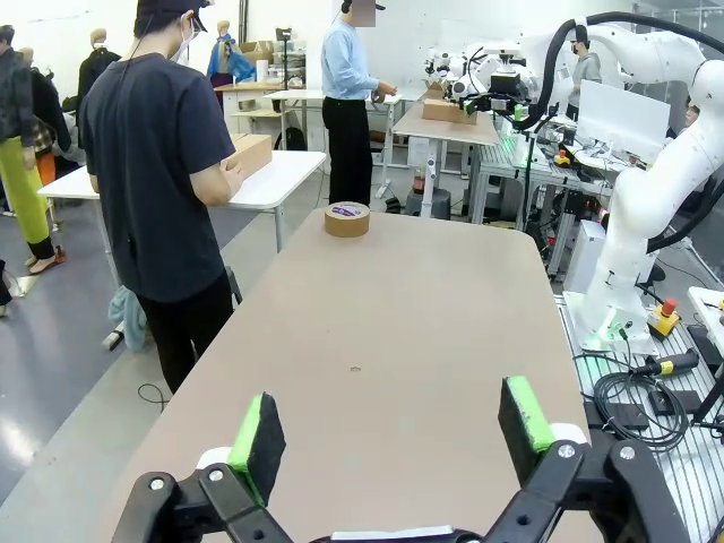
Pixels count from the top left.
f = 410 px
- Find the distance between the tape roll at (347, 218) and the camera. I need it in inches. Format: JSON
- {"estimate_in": 37.4}
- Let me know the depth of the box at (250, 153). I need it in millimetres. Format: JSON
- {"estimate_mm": 1340}
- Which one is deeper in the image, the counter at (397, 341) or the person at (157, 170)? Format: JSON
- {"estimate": "person"}
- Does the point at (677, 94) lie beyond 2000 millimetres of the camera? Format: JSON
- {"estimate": true}
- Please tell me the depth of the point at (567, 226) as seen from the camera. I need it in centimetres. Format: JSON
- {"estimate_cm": 221.0}
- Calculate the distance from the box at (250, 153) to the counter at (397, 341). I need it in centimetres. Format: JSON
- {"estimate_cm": 96.5}
